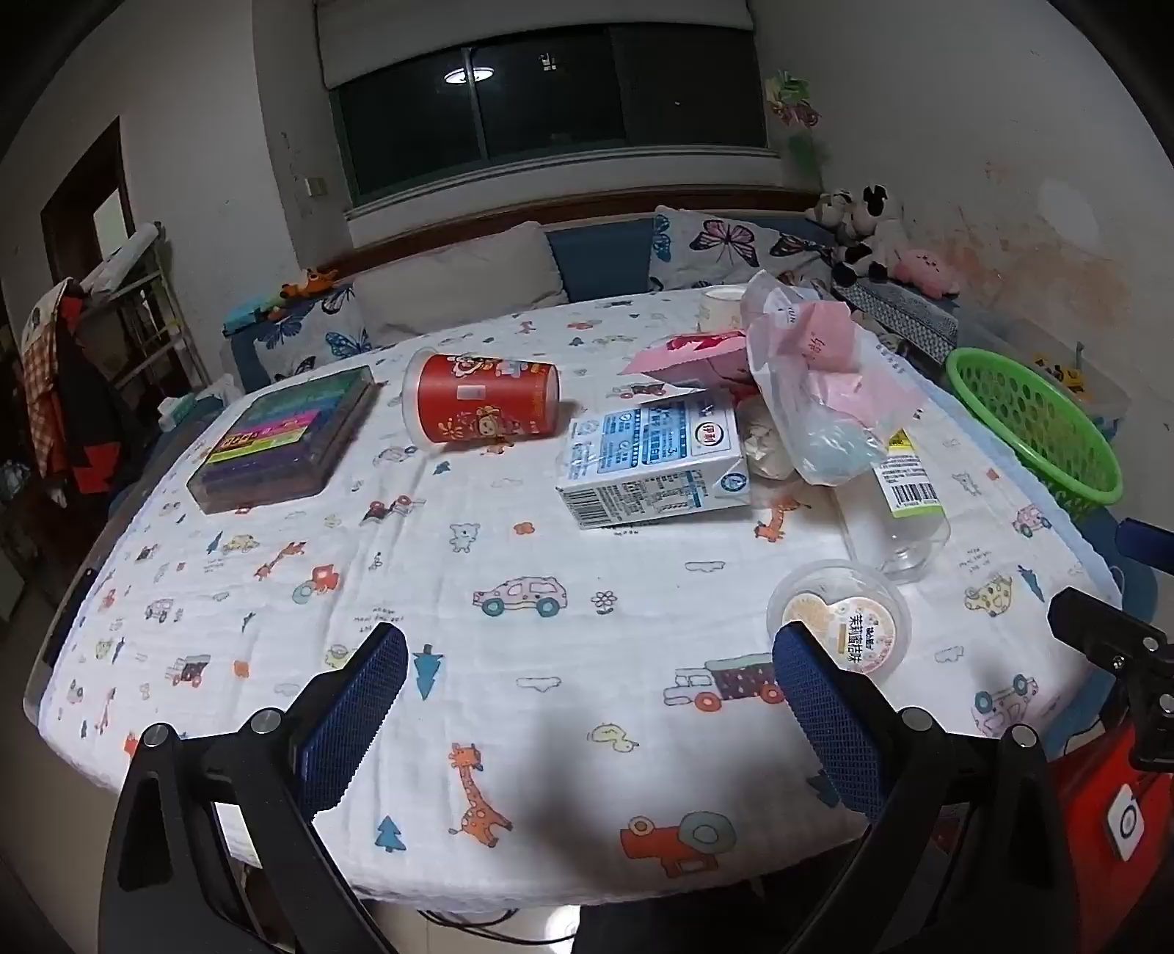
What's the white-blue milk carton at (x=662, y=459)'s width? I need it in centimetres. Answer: 7.1 cm
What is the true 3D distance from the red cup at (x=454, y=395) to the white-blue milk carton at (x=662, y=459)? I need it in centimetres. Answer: 18.2 cm
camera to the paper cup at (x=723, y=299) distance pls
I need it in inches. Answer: 13.9 in
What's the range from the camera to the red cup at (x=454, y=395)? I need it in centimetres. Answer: 33.7 cm
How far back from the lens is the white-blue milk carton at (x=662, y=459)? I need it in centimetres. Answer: 24.2 cm
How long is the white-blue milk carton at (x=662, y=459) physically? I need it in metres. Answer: 0.102 m
